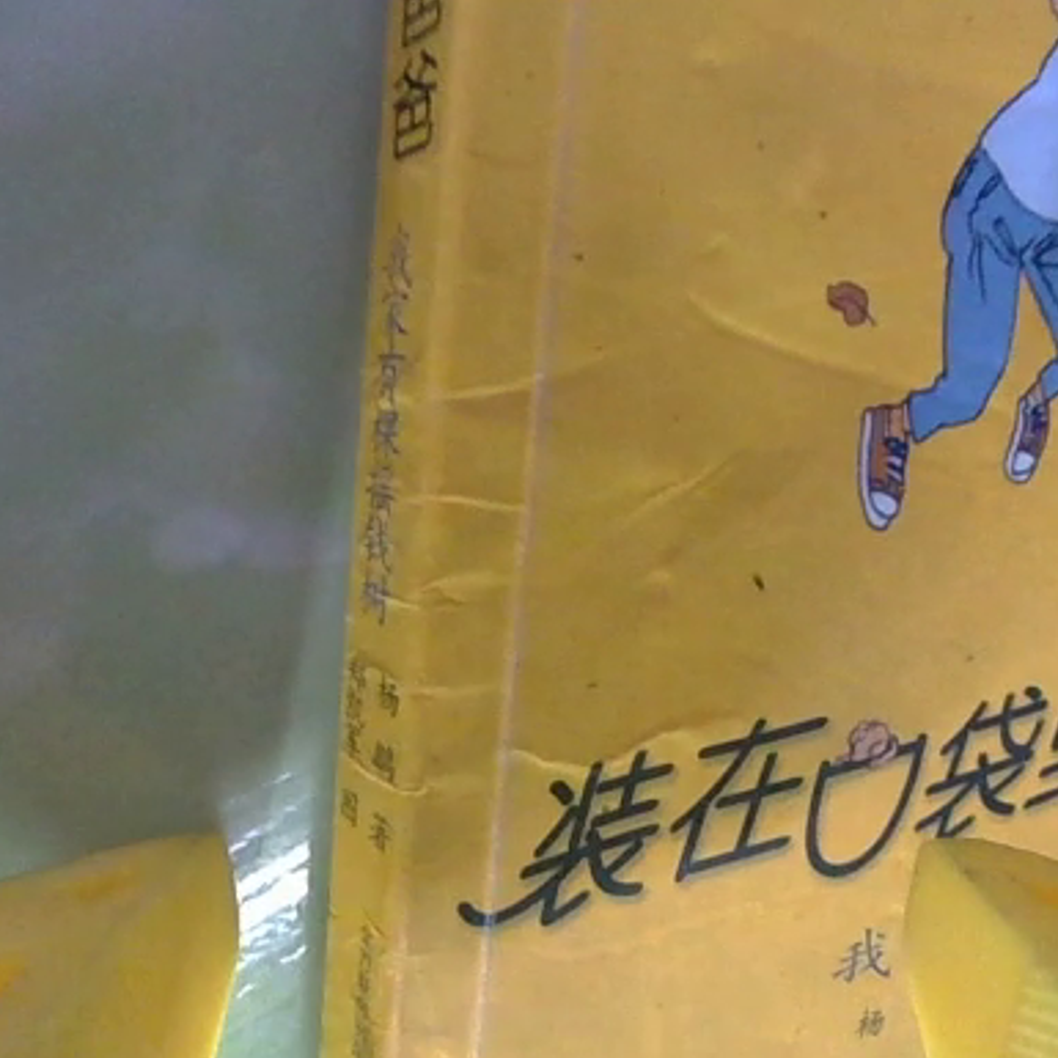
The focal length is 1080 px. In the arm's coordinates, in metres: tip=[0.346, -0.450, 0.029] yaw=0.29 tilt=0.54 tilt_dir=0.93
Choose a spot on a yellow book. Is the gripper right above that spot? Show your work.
Yellow book: pixel (902, 369)
Where the gripper would land: (570, 823)
Error right in the image ≈ 0.029 m
Error up in the image ≈ 0.039 m
Image right, in the arm's axes = (cos(yaw), sin(yaw)) = (cos(0.29), sin(0.29)) = (0.958, 0.286)
Image up, in the arm's axes = (-sin(yaw), cos(yaw)) = (-0.286, 0.958)
Move = error right * image right + error up * image up = 0.029 * (0.958, 0.286) + 0.039 * (-0.286, 0.958) = (0.017, 0.046) m
New position = tip + move = (0.346, -0.450) + (0.017, 0.046) = (0.363, -0.404) m
Distance to move = sqrt(0.017^2 + 0.046^2) = 0.049 m
Lined up (within 0.02 m)? 0.049 >= 0.02, so no
